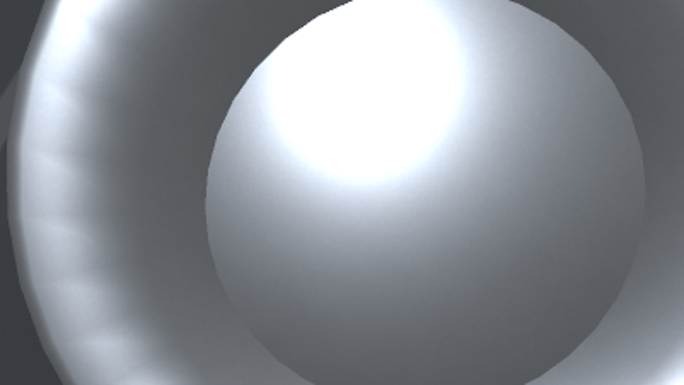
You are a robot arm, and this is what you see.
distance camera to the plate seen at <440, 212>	13 cm.
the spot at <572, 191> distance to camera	13 cm.
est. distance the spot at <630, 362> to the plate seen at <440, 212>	5 cm.
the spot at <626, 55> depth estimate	12 cm.
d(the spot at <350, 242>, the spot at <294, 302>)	2 cm.
